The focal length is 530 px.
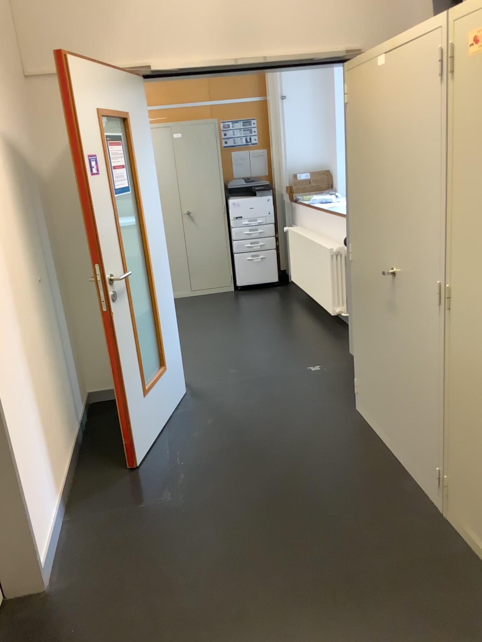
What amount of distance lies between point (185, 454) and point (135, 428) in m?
0.31

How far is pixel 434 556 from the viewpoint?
2002 millimetres

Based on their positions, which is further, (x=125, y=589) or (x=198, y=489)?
(x=198, y=489)

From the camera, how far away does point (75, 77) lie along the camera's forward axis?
230cm

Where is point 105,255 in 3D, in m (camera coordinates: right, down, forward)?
(-0.63, -0.27, 2.49)

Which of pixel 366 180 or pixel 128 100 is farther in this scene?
pixel 128 100

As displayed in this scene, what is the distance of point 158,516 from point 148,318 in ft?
3.52

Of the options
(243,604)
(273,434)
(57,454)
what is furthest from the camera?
(273,434)

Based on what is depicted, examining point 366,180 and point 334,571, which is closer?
point 334,571

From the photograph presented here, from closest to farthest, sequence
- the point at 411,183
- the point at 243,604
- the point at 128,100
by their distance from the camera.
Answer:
the point at 243,604, the point at 411,183, the point at 128,100

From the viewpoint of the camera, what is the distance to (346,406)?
10.6 ft

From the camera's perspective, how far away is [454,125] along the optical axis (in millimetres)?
1726

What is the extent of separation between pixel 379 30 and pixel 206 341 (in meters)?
2.65

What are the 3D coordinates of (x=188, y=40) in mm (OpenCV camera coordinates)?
(-301, -1598, 3107)

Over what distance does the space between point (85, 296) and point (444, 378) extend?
2238 millimetres

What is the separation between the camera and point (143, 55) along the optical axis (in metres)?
3.11

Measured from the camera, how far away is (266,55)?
3.17 metres

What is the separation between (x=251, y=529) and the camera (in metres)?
2.25

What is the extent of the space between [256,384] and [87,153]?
194 cm

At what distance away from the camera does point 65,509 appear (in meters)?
2.49

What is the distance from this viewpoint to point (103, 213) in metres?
2.47

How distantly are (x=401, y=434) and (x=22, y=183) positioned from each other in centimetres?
216

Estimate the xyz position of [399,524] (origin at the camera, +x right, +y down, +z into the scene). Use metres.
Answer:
(0.65, 0.86, 2.19)
